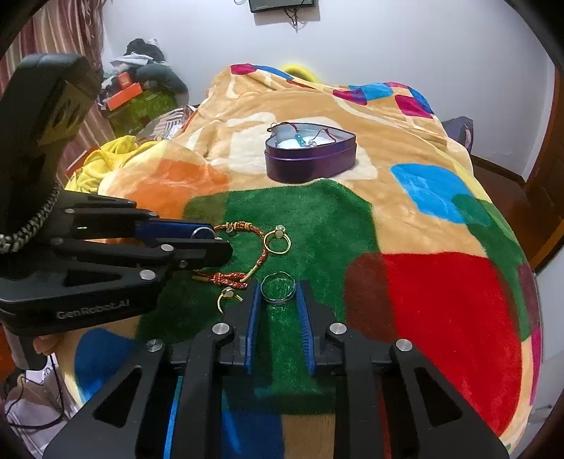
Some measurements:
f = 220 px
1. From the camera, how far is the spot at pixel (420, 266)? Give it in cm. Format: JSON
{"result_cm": 11.8}
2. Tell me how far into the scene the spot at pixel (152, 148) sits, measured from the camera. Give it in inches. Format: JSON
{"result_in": 9.3}
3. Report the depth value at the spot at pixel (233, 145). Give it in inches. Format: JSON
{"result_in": 10.8}
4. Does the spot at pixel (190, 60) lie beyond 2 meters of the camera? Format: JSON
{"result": false}
